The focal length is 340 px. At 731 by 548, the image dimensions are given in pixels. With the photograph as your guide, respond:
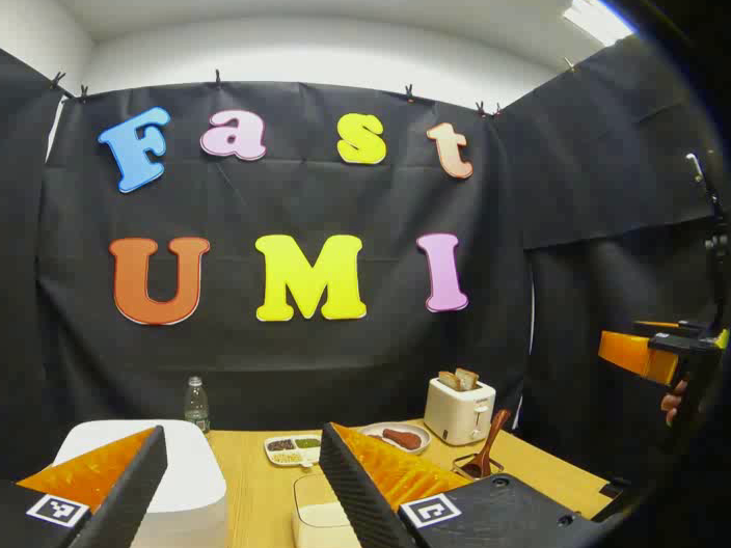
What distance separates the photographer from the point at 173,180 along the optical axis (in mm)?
835

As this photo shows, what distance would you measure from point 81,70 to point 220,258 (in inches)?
48.00

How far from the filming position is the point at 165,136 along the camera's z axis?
836mm

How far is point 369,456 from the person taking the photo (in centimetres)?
10.8

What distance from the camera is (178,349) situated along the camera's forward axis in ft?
2.588

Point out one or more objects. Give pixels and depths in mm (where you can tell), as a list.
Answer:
- plate (426, 438): 737 mm
- cream toaster (460, 408): 705 mm
- rice cooker (174, 488): 247 mm
- small clear bottle (196, 405)

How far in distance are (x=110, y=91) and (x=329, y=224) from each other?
1.000 metres

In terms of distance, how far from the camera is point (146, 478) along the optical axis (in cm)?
8.3

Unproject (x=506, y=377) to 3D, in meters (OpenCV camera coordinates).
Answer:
(0.534, 0.395, 1.072)

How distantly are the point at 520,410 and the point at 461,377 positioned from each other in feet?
1.670

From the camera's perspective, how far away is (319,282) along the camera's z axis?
955 mm

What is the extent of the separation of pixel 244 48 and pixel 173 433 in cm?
154.2

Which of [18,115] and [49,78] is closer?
[18,115]

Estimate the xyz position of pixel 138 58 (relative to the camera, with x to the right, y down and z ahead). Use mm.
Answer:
(-845, -1102, 889)

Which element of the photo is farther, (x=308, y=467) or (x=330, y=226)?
(x=330, y=226)

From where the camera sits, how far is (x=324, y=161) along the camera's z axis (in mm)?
998

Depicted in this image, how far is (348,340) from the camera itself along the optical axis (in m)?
0.965

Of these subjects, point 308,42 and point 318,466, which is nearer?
point 318,466
